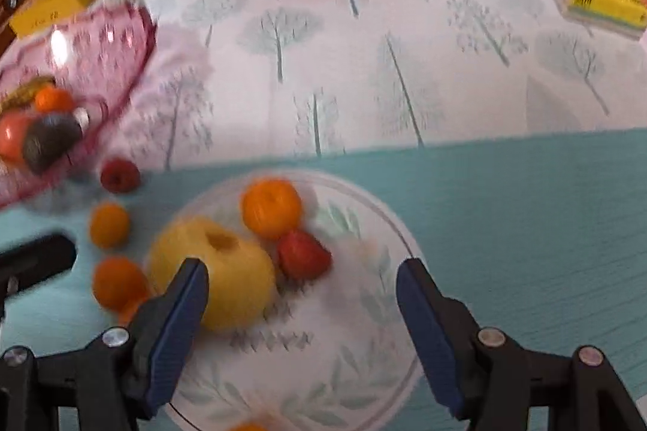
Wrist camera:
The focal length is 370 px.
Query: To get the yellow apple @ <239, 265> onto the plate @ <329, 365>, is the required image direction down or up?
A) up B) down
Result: B) down
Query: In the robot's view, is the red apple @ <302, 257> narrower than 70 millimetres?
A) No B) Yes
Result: B) Yes
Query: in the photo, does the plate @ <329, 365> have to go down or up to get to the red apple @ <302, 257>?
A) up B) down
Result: A) up
